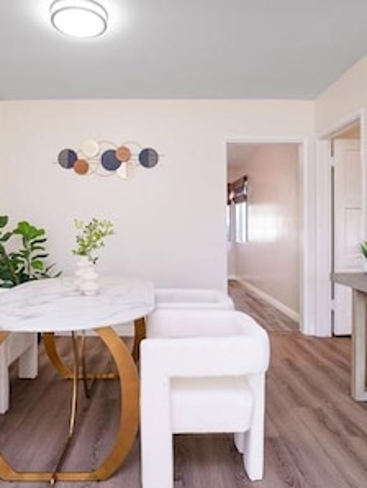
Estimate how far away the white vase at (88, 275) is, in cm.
201.6
